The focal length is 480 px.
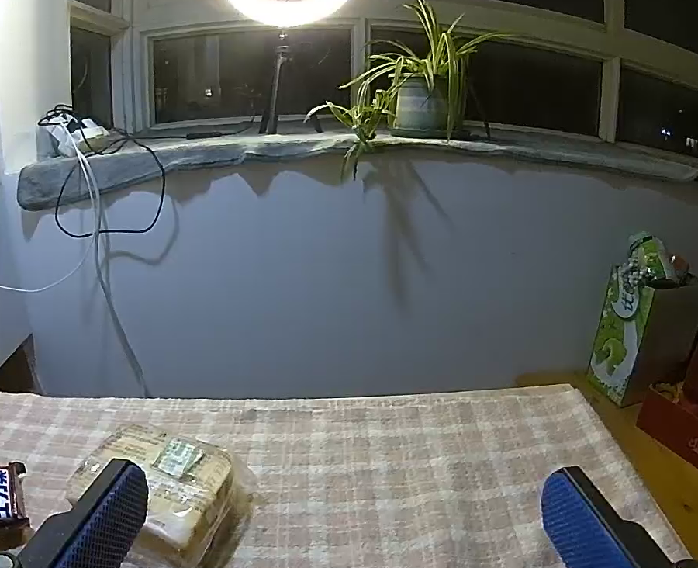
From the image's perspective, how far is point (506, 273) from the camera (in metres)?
0.813

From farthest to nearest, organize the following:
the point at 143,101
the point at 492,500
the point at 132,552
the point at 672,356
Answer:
the point at 143,101
the point at 672,356
the point at 492,500
the point at 132,552

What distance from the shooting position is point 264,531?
27.9 centimetres

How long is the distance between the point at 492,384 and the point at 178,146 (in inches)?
27.95

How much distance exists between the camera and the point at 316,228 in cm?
76.8

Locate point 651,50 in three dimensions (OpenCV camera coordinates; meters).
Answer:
(1.103, -0.890, 1.356)

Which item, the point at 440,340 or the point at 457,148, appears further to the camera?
the point at 440,340

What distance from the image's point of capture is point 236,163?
28.45 inches

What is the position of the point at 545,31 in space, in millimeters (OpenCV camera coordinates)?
(652, -859, 1348)

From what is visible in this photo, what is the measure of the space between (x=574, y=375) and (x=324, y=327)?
0.513 metres

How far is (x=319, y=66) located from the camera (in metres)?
1.387

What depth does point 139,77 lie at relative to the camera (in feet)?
4.254

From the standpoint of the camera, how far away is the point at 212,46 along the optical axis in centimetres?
134.1

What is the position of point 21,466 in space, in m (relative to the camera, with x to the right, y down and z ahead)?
(-0.263, 0.139, 0.297)

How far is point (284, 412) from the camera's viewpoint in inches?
15.62

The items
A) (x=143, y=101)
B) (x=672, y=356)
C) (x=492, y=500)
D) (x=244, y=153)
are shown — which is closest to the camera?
(x=492, y=500)

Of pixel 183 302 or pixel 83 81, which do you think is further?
pixel 83 81

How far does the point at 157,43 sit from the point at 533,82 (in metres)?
1.228

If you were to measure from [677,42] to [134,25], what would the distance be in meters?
1.914

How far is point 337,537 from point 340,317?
55.3cm

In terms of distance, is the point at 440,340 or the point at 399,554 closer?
the point at 399,554

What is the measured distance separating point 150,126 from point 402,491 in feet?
4.620

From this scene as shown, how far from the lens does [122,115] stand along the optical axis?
4.303ft
